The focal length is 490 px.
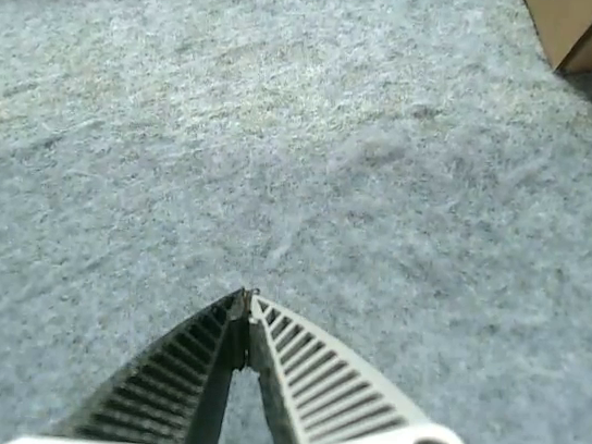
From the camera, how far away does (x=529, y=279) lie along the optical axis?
0.15m

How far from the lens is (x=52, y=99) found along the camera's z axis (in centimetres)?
17.3

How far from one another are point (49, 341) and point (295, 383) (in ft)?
0.29

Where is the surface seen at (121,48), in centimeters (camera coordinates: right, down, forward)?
(-6.5, -6.5, 18.1)

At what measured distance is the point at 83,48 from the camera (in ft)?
0.59

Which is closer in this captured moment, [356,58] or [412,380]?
[412,380]

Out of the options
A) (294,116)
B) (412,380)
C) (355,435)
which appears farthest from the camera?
(294,116)

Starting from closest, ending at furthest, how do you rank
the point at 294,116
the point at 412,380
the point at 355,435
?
1. the point at 355,435
2. the point at 412,380
3. the point at 294,116

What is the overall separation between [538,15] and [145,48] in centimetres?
14.5

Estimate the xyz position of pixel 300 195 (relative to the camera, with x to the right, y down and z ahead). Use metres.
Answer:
(0.002, -0.009, 0.160)

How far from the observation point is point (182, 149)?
166 mm

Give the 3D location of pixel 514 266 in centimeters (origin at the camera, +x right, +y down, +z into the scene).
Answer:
(6.7, 1.4, 15.3)

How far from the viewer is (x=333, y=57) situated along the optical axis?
7.14 inches

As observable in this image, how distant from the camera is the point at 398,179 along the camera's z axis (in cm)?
16.3

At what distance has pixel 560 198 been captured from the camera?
0.532 feet

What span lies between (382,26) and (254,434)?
0.15 meters

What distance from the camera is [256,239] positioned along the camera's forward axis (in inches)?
6.08

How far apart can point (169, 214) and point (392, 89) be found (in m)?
0.09

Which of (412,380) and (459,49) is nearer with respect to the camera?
(412,380)

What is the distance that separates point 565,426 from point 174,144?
0.14m

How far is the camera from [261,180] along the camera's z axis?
162 mm

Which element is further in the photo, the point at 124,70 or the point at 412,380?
the point at 124,70
